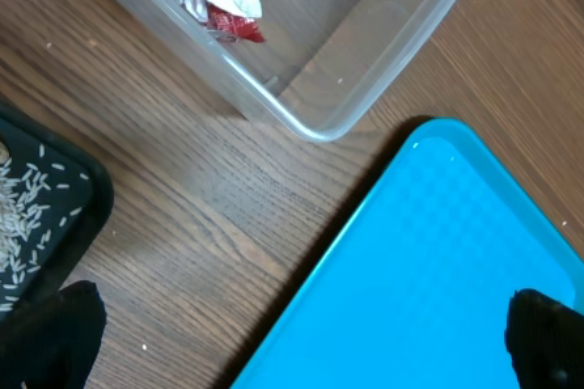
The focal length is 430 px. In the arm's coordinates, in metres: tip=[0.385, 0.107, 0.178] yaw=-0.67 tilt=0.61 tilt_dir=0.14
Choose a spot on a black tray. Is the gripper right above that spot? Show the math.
Black tray: pixel (88, 194)
Spot straight below the gripper: (173, 200)
Error right in the image: about -0.046 m
Error up in the image: about 0.007 m
Image right, in the arm's axes = (cos(yaw), sin(yaw)) = (cos(-0.67), sin(-0.67)) = (0.784, -0.621)
Image up, in the arm's axes = (-sin(yaw), cos(yaw)) = (0.621, 0.784)
Move = error right * image right + error up * image up = -0.046 * (0.784, -0.621) + 0.007 * (0.621, 0.784) = (-0.032, 0.034) m
New position = tip + move = (0.385, 0.107) + (-0.032, 0.034) = (0.353, 0.141) m
Length of the move = sqrt((-0.032)^2 + 0.034^2) = 0.047 m
Lined up (within 0.02 m)? 0.047 >= 0.02, so no
